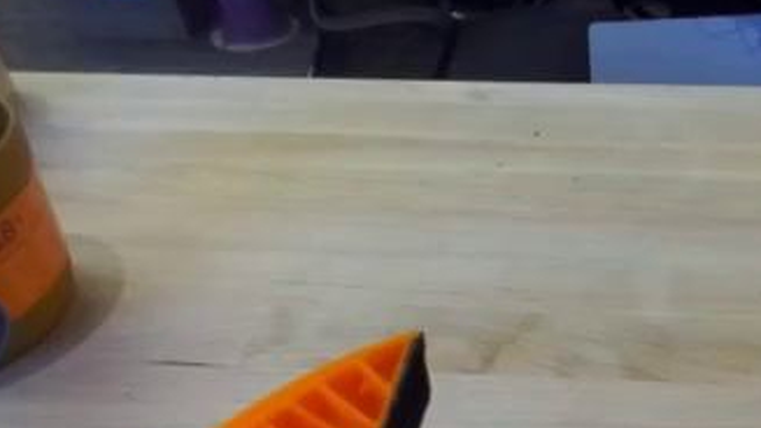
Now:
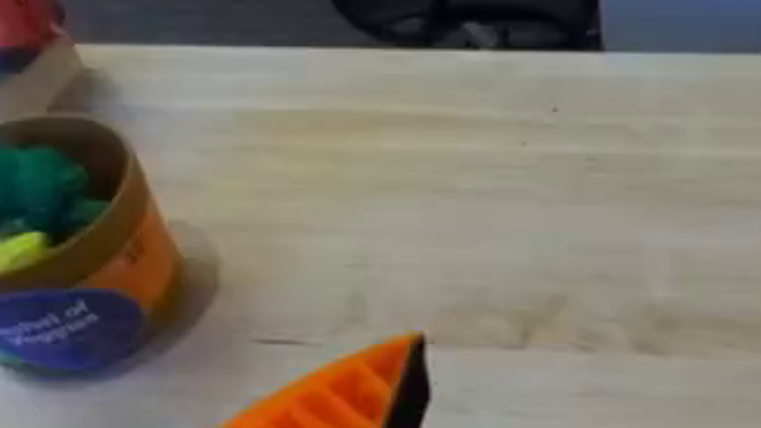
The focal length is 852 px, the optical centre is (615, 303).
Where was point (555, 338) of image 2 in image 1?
[525, 362]
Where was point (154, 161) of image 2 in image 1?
[68, 177]
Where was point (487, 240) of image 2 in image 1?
[449, 258]
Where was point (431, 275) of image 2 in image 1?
[379, 293]
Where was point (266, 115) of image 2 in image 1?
[209, 136]
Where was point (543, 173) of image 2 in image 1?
[520, 192]
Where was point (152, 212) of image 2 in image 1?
[36, 198]
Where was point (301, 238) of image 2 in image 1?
[227, 254]
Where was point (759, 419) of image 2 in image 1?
out of view
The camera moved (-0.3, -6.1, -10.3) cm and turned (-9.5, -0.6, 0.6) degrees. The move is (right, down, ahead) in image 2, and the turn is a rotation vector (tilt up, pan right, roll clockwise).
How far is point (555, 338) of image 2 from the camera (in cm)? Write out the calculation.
Same point in image 1: (525, 362)
Lens distortion: small
Corrected for the turn = (525, 362) rotated by (9.5, 0.6, -0.6) degrees = (534, 221)
Disparity in y = 221 − 338 = -117 px
Pixels from centre = 221 − 303 = -82 px
Depth = (focal length × move down − pixels from centre × move ahead) / disparity = (852 × (-6.1) − (-82) × (-10.3)) / (-117) = (-5197.2 − 844.6) / (-117) = -6041.8 / (-117) = 51.6 cm
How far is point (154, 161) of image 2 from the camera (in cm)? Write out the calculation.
Same point in image 1: (68, 177)
Lens distortion: small
Corrected for the turn = (68, 177) rotated by (9.5, 0.6, -0.6) degrees = (58, 35)
Disparity in y = 35 − 161 = -126 px
Pixels from centre = 35 − 303 = -268 px
Depth = (focal length × move down − pixels from centre × move ahead) / disparity = (852 × (-6.1) − (-268) × (-10.3)) / (-126) = (-5197.2 − 2760.4) / (-126) = -7957.6 / (-126) = 63.2 cm
